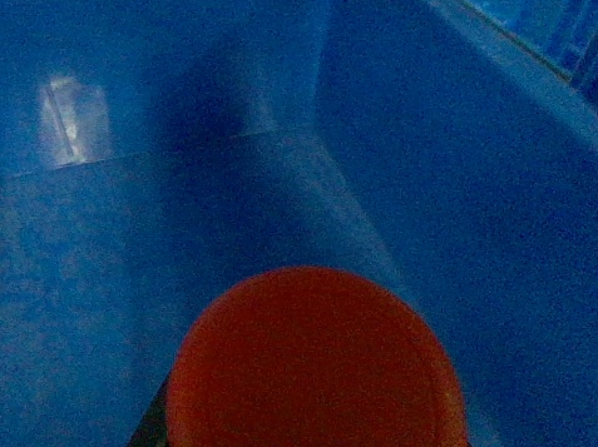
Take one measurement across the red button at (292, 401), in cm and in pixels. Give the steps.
Actual size: about 4.0 cm
Opposite edges: (166, 401), (463, 401)
Apparent size = 463 - 166 = 297 px
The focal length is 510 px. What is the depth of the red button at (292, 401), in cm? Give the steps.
Depth = focal length * actual size / apparent size = 510 * 4.0 / 297 = 6.9 cm
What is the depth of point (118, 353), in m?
0.333
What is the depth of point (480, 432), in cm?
28.1
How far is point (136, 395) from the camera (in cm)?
31.4
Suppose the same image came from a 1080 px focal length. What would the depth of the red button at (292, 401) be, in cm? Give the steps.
Depth = focal length * actual size / apparent size = 1080 * 4.0 / 297 = 14.5 cm
